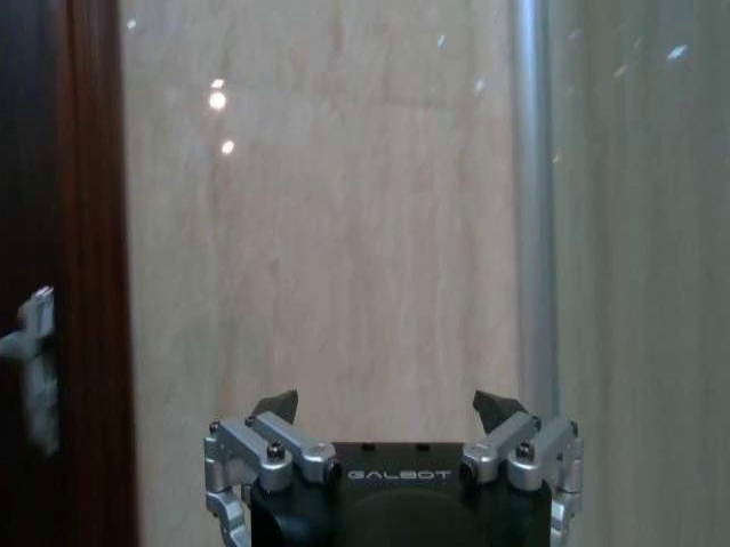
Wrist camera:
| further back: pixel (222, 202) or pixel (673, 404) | Pixel (673, 404). |
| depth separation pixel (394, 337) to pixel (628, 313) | 114 millimeters. |
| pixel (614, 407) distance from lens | 591 millimeters. |
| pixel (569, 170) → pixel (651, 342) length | 284 millimeters. |
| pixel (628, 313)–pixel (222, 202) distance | 633 millimeters. |
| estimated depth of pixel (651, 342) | 620 millimeters. |
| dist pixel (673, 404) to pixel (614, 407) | 146 millimeters. |
